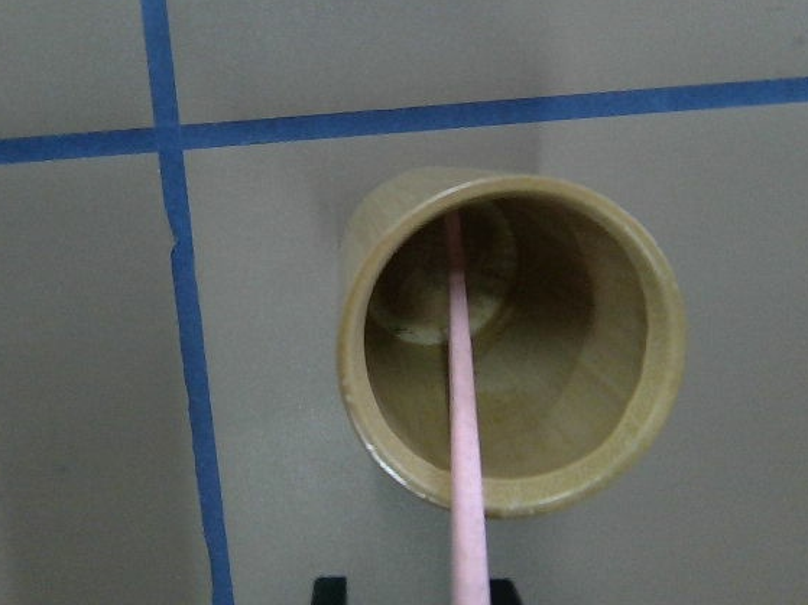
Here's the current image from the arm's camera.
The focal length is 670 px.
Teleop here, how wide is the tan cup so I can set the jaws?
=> The breadth of the tan cup is about 85 mm.
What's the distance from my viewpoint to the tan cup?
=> The tan cup is at a depth of 205 mm.
